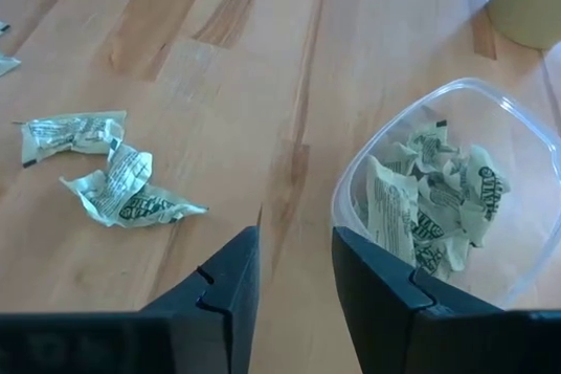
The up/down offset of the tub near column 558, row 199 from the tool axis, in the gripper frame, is 3.7 cm down.
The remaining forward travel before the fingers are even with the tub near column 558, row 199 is 12.6 cm.
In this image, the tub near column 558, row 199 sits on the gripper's right.
